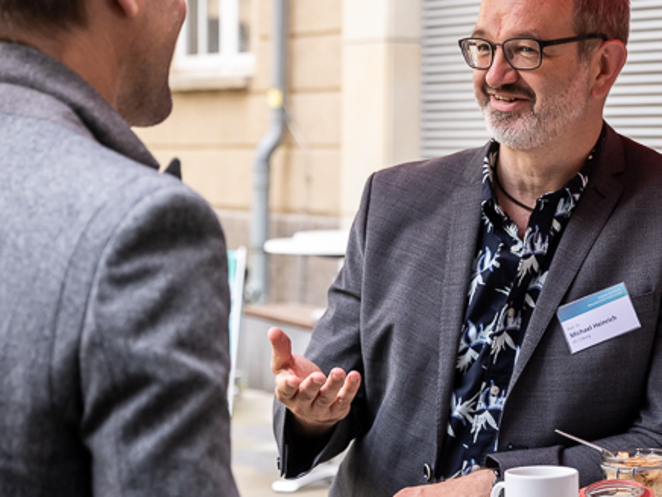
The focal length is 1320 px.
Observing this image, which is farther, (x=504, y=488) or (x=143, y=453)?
(x=504, y=488)

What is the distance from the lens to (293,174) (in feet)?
30.4

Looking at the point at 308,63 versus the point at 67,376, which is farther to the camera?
the point at 308,63

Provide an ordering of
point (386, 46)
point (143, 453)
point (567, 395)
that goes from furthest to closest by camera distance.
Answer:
point (386, 46) → point (567, 395) → point (143, 453)

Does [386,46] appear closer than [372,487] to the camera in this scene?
No

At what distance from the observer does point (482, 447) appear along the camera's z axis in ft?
7.03

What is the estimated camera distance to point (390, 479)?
2190 millimetres

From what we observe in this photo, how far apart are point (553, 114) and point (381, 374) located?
0.54 m

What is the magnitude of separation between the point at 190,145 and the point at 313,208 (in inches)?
53.7

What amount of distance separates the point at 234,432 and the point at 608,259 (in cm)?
565

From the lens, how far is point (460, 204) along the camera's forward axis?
2301mm

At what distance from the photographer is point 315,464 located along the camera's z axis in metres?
2.28

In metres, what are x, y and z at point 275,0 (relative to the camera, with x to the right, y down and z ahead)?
(-0.38, -1.72, 9.21)

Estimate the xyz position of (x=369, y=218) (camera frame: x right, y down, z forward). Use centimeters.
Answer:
(7, -5, 237)

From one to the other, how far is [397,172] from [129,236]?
134 centimetres

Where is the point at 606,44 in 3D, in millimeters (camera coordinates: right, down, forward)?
(495, -367, 2340)

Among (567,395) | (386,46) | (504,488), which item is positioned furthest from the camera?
(386,46)

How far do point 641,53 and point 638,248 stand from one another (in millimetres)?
5051

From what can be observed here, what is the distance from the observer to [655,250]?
216 cm

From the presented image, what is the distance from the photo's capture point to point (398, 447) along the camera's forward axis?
2187mm

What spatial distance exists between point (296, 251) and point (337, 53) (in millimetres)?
2880

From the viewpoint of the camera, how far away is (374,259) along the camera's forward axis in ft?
7.63

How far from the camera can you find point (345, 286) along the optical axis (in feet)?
7.79
